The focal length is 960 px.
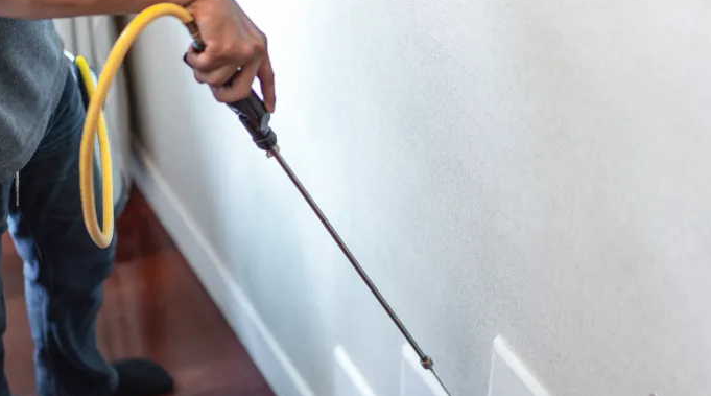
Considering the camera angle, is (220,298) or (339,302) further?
(220,298)

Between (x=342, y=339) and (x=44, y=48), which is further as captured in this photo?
(x=342, y=339)

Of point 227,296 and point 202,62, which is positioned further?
point 227,296

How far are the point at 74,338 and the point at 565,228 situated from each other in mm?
1087

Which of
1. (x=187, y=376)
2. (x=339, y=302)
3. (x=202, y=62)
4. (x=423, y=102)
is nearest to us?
(x=202, y=62)

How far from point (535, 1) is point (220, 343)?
1373 mm

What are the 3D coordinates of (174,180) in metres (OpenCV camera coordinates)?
(-0.43, -0.04, 2.28)

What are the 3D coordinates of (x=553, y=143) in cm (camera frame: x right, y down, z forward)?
(20, -5, 95)

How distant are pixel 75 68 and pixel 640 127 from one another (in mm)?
958

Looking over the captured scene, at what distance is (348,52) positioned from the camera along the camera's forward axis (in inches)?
51.2

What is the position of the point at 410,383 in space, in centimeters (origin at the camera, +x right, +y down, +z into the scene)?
(8, 28, 144)

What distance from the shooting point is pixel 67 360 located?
1799mm

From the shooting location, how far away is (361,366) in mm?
1613

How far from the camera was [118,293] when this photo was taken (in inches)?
86.9

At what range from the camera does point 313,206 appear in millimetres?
1148

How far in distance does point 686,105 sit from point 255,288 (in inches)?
51.2

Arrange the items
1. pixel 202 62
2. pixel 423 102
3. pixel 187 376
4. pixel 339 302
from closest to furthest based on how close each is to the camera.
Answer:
pixel 202 62 < pixel 423 102 < pixel 339 302 < pixel 187 376

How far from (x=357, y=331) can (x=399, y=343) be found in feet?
0.51

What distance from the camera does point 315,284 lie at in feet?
5.51

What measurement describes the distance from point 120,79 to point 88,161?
1.31 meters

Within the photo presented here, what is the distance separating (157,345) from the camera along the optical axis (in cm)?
208

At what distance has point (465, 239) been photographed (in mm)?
1167

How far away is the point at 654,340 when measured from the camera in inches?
36.2
